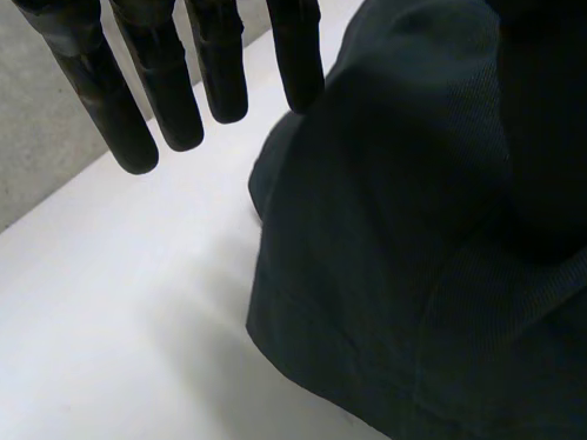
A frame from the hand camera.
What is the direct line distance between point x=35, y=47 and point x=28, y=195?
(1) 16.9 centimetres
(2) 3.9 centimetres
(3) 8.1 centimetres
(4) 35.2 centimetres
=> 1
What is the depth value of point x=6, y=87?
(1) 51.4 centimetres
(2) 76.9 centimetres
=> 1
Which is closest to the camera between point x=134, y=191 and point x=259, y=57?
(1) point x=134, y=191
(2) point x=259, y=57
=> 1
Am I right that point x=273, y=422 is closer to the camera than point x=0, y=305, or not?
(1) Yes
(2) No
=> 1
